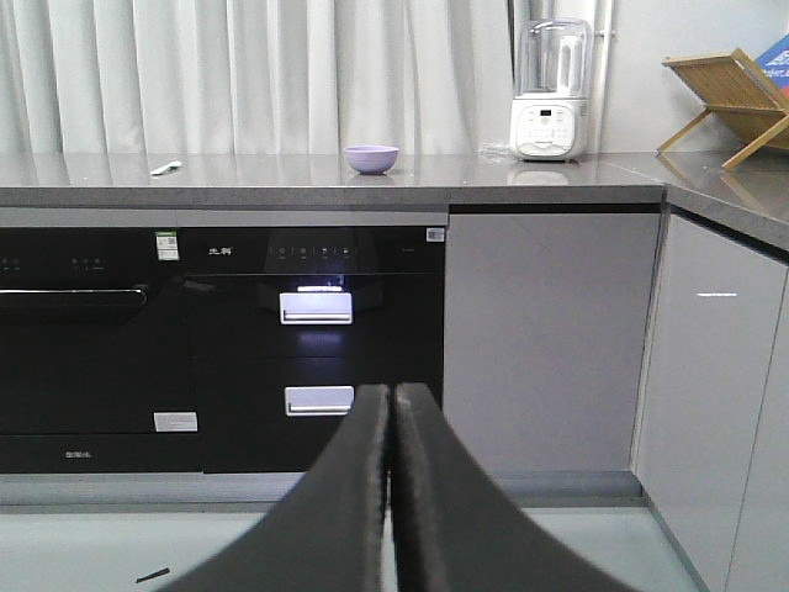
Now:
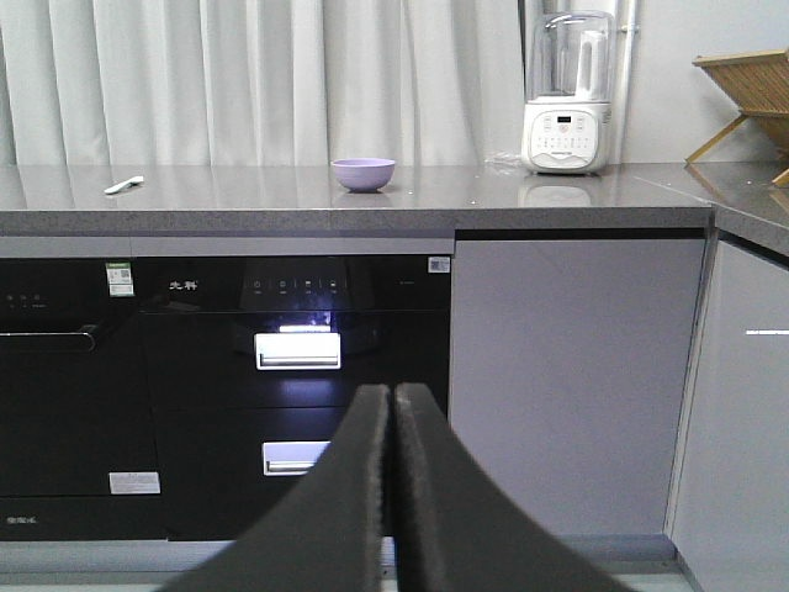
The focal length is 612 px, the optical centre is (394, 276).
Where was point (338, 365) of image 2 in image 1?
[349, 321]
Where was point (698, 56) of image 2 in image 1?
[667, 57]
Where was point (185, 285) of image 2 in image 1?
[222, 251]
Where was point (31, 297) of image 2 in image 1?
[92, 261]
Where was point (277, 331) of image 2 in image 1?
[297, 290]
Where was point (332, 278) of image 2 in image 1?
[344, 246]
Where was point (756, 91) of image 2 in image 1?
[715, 89]
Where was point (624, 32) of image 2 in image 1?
[601, 36]
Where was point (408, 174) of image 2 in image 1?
[410, 161]
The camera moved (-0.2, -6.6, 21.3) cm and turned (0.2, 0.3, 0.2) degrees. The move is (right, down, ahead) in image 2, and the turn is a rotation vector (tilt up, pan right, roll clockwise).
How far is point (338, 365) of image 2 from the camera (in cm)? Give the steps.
In image 1: (349, 321)
Lens distortion: small
Corrected for the turn = (349, 321) rotated by (-0.2, -0.3, -0.2) degrees = (346, 323)
Parallax in y = 323 - 365 = -42 px
Pixels from centre = 323 - 276 = 47 px
Depth = (focal length × move down - pixels from centre × move ahead) / parallax = (612 × (-6.6) - 47 × 21.3) / (-42) = (-4039.2 - 1001.1) / (-42) = -5040.3 / (-42) = 120.0 cm
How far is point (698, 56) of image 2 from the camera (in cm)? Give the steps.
In image 1: (667, 57)
Lens distortion: small
Corrected for the turn = (667, 57) rotated by (-0.2, -0.3, -0.2) degrees = (662, 59)
Parallax in x = 662 - 698 = -36 px
Pixels from centre = 662 - 394 = 268 px
Depth = (focal length × move right - pixels from centre × move ahead) / parallax = (612 × (-0.2) - 268 × 21.3) / (-36) = (-122.4 - 5708.4) / (-36) = -5830.8 / (-36) = 162.0 cm
